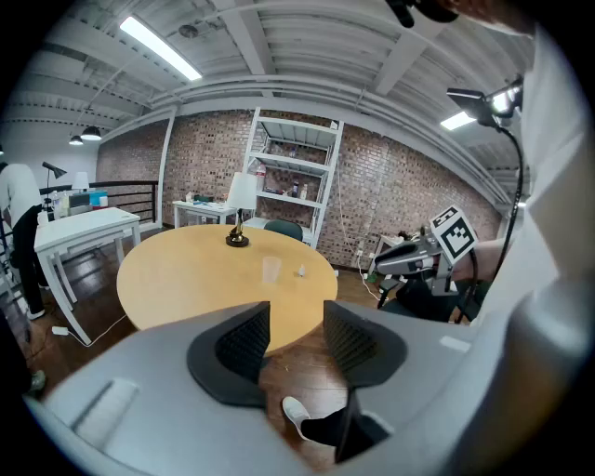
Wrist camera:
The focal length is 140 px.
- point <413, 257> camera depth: 21.1 cm
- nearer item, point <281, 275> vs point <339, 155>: point <281, 275>
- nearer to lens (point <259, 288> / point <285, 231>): point <259, 288>
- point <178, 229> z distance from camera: 75.8 cm
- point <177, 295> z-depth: 32.1 cm
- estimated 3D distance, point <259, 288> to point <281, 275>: 12.4 cm
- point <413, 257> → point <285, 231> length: 129.9 cm
